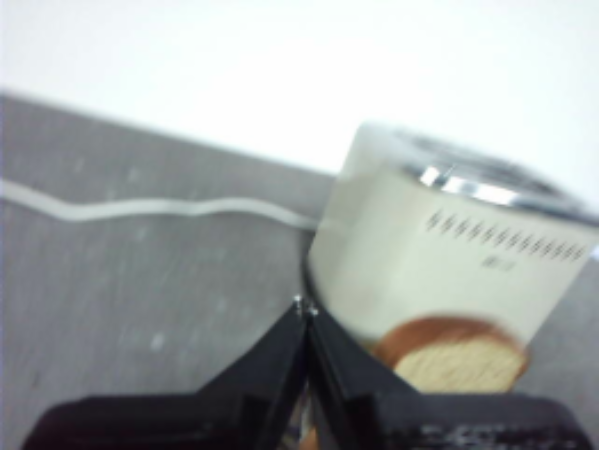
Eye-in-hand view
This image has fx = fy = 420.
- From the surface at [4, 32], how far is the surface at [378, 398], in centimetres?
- 76.4 centimeters.
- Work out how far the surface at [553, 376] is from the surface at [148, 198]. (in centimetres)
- 51.4 centimeters.
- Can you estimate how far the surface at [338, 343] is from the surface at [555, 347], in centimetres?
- 54.7 centimeters.
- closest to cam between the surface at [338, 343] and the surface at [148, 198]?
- The surface at [338, 343].
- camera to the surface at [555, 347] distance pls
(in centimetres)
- 53.5 centimeters.
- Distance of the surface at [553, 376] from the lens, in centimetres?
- 47.5 centimeters.
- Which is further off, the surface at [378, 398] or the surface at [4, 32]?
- The surface at [4, 32].
